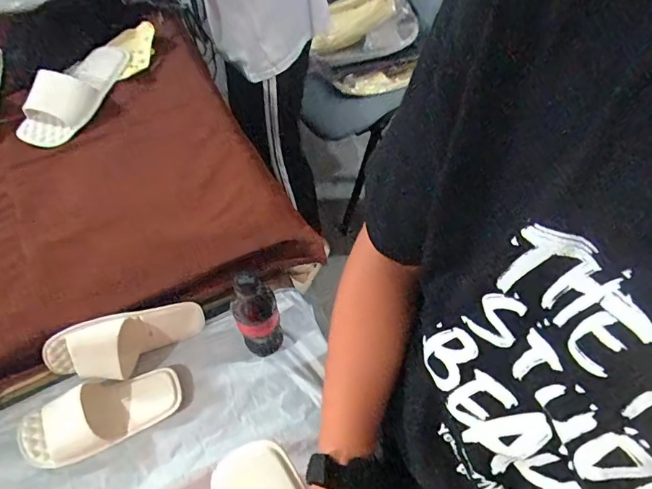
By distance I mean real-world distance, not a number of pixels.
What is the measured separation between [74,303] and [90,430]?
192 millimetres

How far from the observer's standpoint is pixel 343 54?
1302mm

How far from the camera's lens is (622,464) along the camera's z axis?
26.3cm

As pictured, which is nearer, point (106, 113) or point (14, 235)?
point (14, 235)

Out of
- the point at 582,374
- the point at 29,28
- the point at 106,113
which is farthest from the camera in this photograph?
the point at 29,28

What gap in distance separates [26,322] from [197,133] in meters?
0.40

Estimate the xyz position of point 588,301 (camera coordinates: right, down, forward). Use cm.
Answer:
(14.6, 3.2, 26.5)

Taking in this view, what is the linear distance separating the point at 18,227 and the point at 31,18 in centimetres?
53.5

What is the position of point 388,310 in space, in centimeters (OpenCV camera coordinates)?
(5.5, 5.9, 42.3)

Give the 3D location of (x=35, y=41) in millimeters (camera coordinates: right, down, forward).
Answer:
(-668, -467, 1094)

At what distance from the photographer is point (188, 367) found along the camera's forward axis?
2.533 ft

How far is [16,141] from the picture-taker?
862mm

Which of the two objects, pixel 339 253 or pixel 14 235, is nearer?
pixel 14 235

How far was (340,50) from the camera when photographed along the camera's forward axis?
4.256 ft

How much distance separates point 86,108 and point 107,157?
19.0cm

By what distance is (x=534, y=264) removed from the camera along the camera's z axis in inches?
11.29

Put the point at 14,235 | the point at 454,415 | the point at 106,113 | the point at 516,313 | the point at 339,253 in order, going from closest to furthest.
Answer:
the point at 516,313 < the point at 454,415 < the point at 14,235 < the point at 106,113 < the point at 339,253

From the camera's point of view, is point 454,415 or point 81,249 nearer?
point 454,415

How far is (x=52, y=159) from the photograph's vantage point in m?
0.85

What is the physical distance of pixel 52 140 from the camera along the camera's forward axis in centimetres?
87.0

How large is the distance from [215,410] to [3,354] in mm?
321

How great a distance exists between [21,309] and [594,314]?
2.499ft

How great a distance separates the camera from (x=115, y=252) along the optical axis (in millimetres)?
751
